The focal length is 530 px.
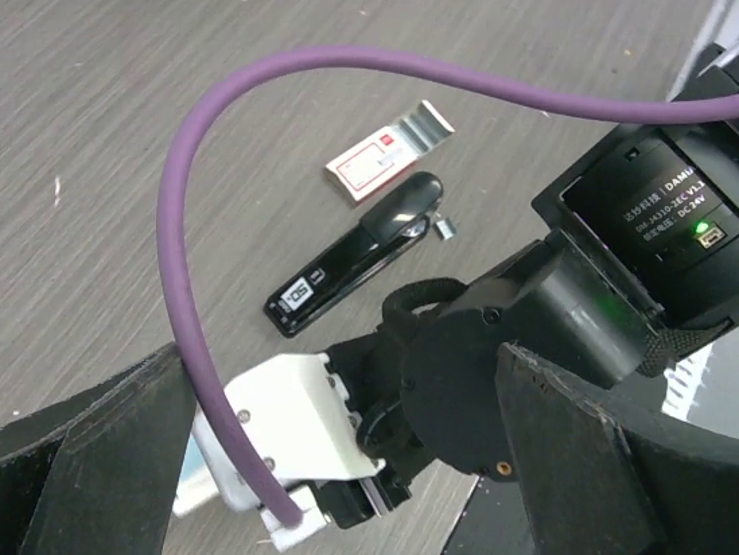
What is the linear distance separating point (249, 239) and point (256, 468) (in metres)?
0.27

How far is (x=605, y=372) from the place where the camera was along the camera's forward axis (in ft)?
0.46

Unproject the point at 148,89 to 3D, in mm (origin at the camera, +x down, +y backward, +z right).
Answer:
(-151, -423, -178)

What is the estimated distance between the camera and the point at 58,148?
392 mm

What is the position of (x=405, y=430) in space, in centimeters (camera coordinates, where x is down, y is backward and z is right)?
(6.9, -23.7, 1.6)

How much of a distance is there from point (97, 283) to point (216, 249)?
8.5 centimetres

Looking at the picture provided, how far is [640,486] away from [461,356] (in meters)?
0.08

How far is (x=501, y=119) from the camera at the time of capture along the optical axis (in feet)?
1.59

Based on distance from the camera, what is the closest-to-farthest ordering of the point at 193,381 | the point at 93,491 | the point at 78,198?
the point at 93,491 → the point at 193,381 → the point at 78,198

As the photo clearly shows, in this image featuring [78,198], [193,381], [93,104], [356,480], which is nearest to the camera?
[193,381]

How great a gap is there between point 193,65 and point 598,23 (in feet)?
1.34

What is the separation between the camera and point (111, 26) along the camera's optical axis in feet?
1.43

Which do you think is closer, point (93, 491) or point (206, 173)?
point (93, 491)

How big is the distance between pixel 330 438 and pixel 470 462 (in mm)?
59

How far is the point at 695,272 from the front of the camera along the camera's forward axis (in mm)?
188

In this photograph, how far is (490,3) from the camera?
1.739ft

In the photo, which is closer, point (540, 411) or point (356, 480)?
point (540, 411)

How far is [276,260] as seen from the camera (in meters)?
0.40

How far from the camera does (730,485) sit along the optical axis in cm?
5.8

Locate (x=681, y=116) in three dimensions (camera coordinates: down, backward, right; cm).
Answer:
(-5.3, -17.8, 10.4)

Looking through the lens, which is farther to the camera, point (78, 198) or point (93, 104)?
point (93, 104)

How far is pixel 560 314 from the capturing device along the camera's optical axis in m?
0.14

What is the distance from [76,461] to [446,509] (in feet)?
1.08
